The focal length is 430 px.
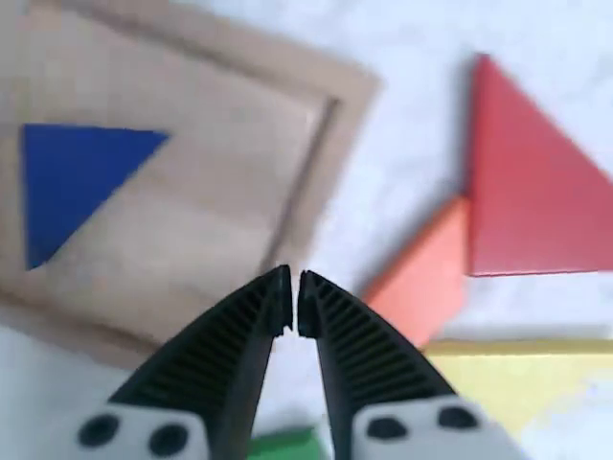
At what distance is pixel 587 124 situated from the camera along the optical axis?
133 millimetres

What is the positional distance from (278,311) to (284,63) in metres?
0.075

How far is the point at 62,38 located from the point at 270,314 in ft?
0.356

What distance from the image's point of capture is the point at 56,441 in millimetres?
70

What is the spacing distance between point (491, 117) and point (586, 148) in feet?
0.114

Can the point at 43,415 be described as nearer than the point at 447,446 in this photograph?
No

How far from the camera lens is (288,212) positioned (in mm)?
139

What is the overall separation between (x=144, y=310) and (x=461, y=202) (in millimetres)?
113

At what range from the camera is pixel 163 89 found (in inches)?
5.39

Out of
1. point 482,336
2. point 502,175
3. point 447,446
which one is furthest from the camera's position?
point 482,336

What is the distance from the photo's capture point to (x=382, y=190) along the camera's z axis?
141 millimetres

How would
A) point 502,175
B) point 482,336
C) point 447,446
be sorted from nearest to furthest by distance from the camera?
point 447,446, point 502,175, point 482,336

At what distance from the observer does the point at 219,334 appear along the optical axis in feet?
0.328

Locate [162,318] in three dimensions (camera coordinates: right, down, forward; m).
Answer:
(-0.054, 0.031, 0.152)

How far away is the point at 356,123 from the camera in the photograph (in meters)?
0.136

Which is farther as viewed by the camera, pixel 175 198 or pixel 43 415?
pixel 43 415

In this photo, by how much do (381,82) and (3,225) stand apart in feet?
0.451

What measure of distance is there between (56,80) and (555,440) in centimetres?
21.0

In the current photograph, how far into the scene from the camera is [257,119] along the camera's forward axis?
0.137 meters

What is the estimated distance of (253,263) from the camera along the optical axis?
14.7cm

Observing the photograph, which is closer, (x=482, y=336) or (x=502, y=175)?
(x=502, y=175)

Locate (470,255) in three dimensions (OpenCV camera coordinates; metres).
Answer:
(0.048, 0.008, 0.135)

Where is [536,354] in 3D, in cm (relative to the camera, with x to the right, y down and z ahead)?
(7.2, 4.0, 14.1)
